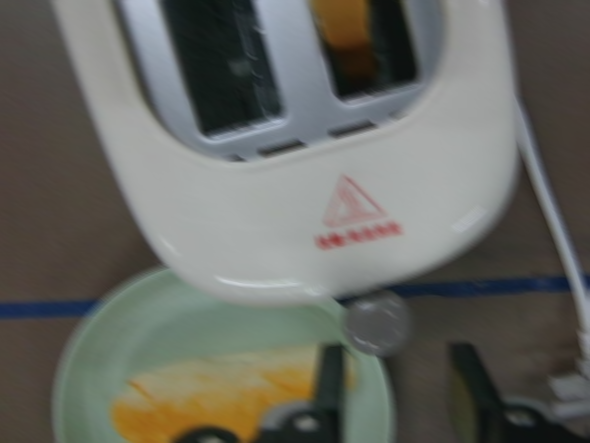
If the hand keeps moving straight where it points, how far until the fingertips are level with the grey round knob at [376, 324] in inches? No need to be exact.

1 inch

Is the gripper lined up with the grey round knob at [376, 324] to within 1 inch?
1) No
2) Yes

2

